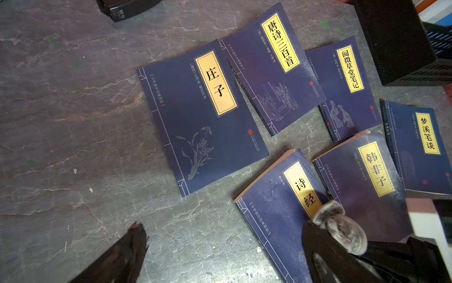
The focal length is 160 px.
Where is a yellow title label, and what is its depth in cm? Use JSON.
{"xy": [272, 26], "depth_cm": 28.7}
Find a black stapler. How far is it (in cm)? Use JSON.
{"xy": [120, 10], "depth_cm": 23.7}
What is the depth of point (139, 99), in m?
0.233
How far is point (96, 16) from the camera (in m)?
0.244
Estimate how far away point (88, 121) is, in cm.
20.9
